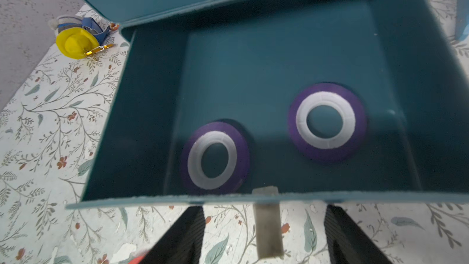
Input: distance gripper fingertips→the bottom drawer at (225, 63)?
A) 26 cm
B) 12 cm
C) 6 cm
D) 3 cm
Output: B
